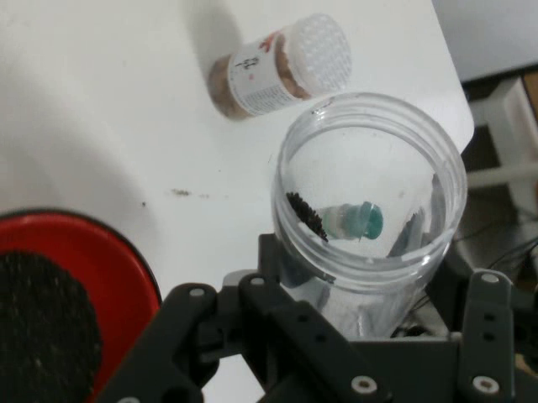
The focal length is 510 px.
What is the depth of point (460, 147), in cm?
82.9
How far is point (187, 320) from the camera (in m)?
0.127
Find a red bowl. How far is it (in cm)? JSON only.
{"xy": [97, 256], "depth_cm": 34.6}
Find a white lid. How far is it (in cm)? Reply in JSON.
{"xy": [318, 49], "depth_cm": 40.8}
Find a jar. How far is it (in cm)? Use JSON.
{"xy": [299, 63], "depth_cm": 39.8}
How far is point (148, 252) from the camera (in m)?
0.421
